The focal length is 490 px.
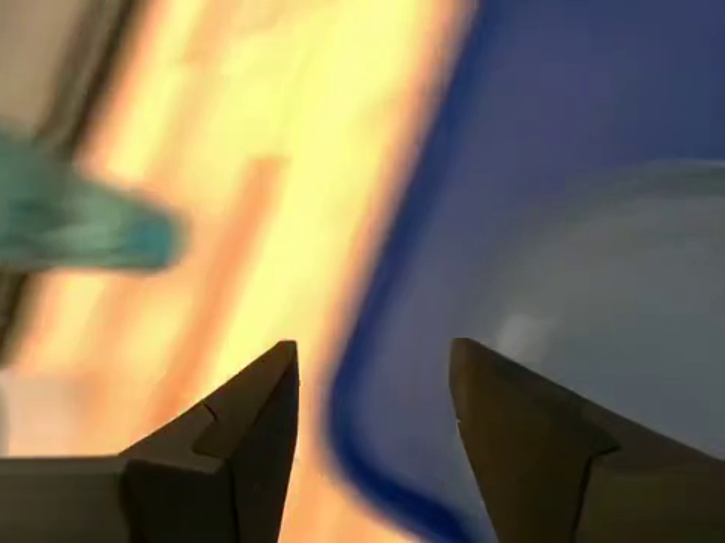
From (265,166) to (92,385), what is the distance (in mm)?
262

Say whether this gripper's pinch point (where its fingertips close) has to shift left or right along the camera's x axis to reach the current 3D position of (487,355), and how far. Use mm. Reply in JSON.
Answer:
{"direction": "right", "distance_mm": 22}

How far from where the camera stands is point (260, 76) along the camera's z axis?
16.64 inches

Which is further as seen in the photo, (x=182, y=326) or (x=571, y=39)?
(x=182, y=326)

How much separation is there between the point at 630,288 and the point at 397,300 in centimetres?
14.2

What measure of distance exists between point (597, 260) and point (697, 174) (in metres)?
0.072

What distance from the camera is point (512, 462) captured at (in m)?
0.078

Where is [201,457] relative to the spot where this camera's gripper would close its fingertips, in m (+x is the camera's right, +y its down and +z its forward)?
(-0.021, 0.002, -0.053)

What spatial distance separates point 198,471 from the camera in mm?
49

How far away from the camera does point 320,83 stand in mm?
399

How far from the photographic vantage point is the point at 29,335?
1.571 feet

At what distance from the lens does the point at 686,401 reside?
0.278 meters

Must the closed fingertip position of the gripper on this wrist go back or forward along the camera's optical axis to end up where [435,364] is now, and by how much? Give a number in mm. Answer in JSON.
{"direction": "forward", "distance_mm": 222}

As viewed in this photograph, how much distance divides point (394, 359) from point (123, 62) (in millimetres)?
411

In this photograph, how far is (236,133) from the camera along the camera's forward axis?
0.423m

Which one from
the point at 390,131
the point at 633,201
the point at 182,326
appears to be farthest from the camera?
the point at 182,326

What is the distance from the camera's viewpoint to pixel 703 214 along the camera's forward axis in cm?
28.8

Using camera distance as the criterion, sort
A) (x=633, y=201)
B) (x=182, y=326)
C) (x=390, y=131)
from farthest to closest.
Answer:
1. (x=182, y=326)
2. (x=390, y=131)
3. (x=633, y=201)

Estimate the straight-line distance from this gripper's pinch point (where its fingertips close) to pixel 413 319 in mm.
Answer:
235

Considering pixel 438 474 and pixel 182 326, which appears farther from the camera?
pixel 182 326

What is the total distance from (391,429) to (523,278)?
0.133 m

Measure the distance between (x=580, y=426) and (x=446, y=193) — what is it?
0.952 feet

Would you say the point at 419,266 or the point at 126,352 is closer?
the point at 419,266

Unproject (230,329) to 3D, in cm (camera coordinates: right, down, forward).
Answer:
(-11.0, 4.8, 39.6)

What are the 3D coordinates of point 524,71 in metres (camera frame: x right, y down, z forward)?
(0.109, -0.136, 0.340)

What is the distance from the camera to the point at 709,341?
27.7cm

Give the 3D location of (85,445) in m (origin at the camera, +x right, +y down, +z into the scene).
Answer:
(-0.251, 0.158, 0.421)
